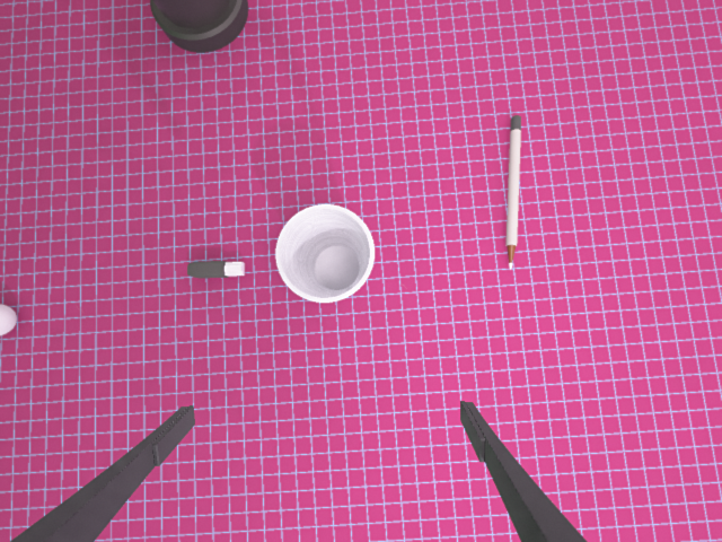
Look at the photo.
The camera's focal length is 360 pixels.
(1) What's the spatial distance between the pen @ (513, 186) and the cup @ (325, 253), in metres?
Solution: Approximately 0.18 m
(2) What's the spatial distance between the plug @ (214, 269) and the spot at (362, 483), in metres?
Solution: Approximately 0.23 m
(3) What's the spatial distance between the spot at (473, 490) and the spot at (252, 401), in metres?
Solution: Approximately 0.21 m
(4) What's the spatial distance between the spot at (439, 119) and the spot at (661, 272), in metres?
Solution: Approximately 0.24 m
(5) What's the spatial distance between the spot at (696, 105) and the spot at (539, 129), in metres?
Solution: Approximately 0.15 m
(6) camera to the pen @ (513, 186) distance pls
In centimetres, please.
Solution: Approximately 32 cm
